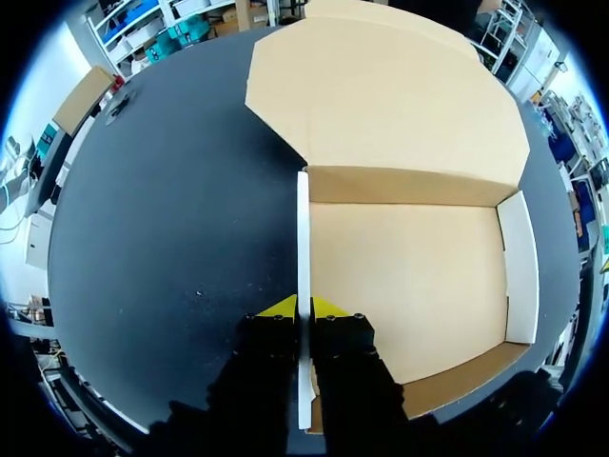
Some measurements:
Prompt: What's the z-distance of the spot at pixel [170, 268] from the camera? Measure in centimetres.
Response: 13 cm.

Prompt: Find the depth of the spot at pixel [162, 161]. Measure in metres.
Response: 0.16 m.

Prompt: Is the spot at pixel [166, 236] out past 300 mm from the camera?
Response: No.

